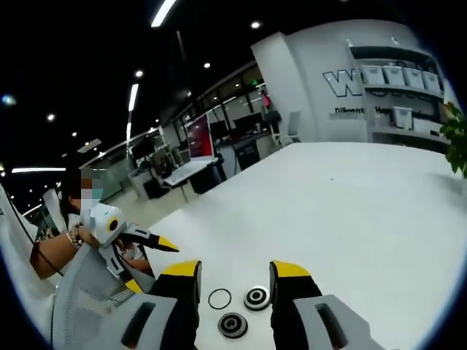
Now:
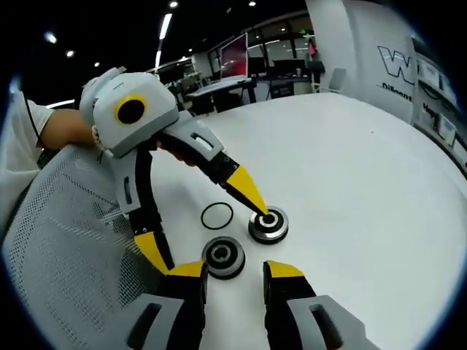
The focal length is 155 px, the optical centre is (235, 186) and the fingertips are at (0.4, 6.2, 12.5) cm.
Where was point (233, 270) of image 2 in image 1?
[240, 332]
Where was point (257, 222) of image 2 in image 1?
[249, 298]
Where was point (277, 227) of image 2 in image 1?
[263, 299]
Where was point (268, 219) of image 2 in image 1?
[255, 296]
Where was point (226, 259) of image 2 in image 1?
[235, 327]
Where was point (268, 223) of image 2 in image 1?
[256, 298]
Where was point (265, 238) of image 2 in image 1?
[258, 307]
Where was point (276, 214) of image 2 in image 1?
[261, 290]
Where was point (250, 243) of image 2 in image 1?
[248, 312]
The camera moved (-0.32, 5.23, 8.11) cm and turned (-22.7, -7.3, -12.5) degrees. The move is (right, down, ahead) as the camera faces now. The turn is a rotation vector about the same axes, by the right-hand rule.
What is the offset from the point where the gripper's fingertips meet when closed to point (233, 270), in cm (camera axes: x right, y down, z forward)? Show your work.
In image 1: (240, 332)
Lens distortion: too large to triangulate
Depth ≈ 12.8 cm
Right of the camera ≈ -0.2 cm
Down from the camera ≈ 7.7 cm
Offset = (right, down, depth) − fingertips = (-0.2, 7.7, 12.8) − (0.4, 6.2, 12.5) = (-0.6, 1.5, 0.3) cm
Between the fingers? maybe
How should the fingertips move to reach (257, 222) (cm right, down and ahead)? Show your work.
In image 1: (249, 298)
Lens distortion: too large to triangulate
Depth ≈ 15.9 cm
Right of the camera ≈ 2.4 cm
Down from the camera ≈ 3.8 cm
Offset = (right, down, depth) − fingertips = (2.4, 3.8, 15.9) − (0.4, 6.2, 12.5) = (2.0, -2.4, 3.4) cm
Between the fingers? no
